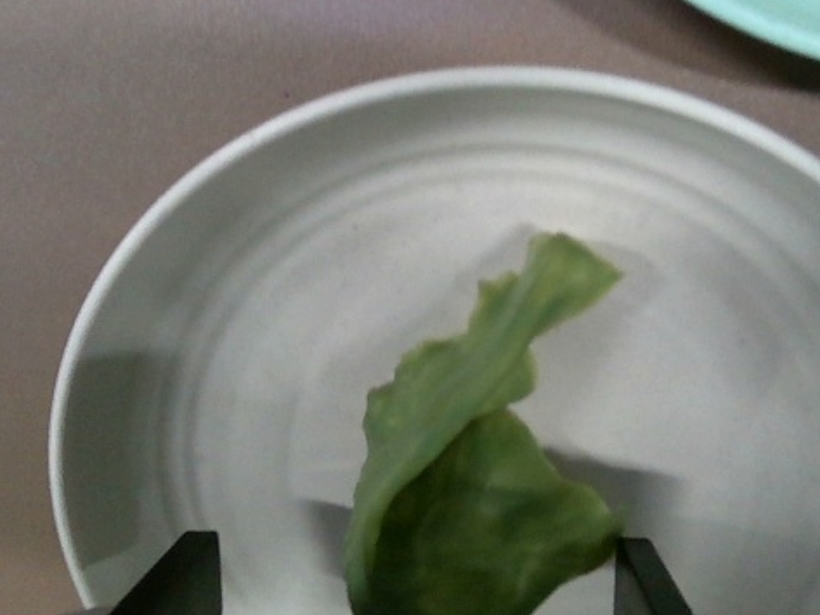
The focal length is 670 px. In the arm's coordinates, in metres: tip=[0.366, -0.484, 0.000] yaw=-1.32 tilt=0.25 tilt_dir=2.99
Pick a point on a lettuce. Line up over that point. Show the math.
Lettuce: pixel (474, 536)
Where the gripper would land: (419, 569)
Offset right in the image ~ 0.015 m
Offset up in the image ~ 0.027 m
Image right, in the arm's axes = (cos(yaw), sin(yaw)) = (cos(-1.32), sin(-1.32)) = (0.248, -0.969)
Image up, in the arm's axes = (-sin(yaw), cos(yaw)) = (0.969, 0.248)
Move = offset right * image right + offset up * image up = 0.015 * (0.248, -0.969) + 0.027 * (0.969, 0.248) = (0.030, -0.008) m
Target = tip + move = (0.366, -0.484) + (0.030, -0.008) = (0.396, -0.492) m
Length of the move = sqrt(0.030**2 + (-0.008)**2) = 0.031 m
Lined up already (within 0.02 m)? 0.031 >= 0.02, so no
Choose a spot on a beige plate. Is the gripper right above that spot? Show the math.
Beige plate: pixel (768, 413)
Where the gripper would land: (419, 569)
Offset right in the image ~ 0.077 m
Offset up in the image ~ 0.045 m
Image right, in the arm's axes = (cos(yaw), sin(yaw)) = (cos(-1.32), sin(-1.32)) = (0.248, -0.969)
Image up, in the arm's axes = (-sin(yaw), cos(yaw)) = (0.969, 0.248)
Move = offset right * image right + offset up * image up = 0.077 * (0.248, -0.969) + 0.045 * (0.969, 0.248) = (0.063, -0.063) m
Target = tip + move = (0.366, -0.484) + (0.063, -0.063) = (0.429, -0.547) m
Length of the move = sqrt(0.063**2 + (-0.063)**2) = 0.089 m
Lined up (within 0.02 m)? 0.089 >= 0.02, so no
